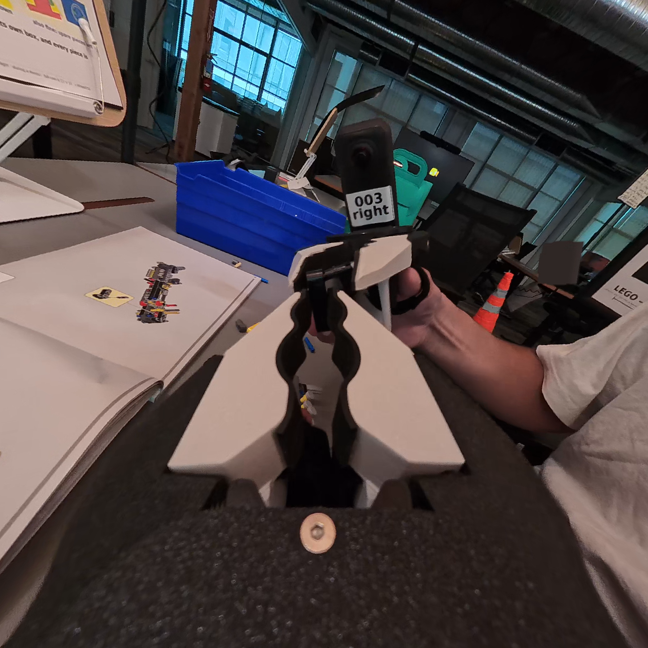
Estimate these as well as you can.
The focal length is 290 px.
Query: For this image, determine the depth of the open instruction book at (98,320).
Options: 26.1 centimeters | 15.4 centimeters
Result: 26.1 centimeters
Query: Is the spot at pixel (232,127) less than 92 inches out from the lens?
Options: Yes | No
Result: No
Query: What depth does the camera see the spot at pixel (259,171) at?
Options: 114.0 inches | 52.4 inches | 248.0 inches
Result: 52.4 inches
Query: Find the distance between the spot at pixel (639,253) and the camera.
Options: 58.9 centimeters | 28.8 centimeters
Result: 58.9 centimeters
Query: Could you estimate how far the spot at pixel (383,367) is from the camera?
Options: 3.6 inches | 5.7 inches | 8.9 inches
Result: 3.6 inches
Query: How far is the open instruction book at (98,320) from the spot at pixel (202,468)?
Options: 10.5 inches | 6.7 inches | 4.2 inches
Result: 10.5 inches
